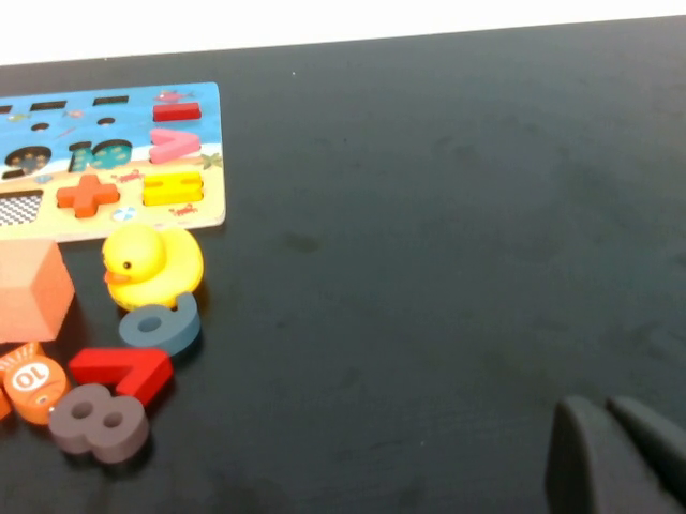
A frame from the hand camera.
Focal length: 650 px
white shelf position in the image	white shelf not found
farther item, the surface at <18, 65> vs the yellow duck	the surface at <18, 65>
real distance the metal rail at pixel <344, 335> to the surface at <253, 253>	not in this picture
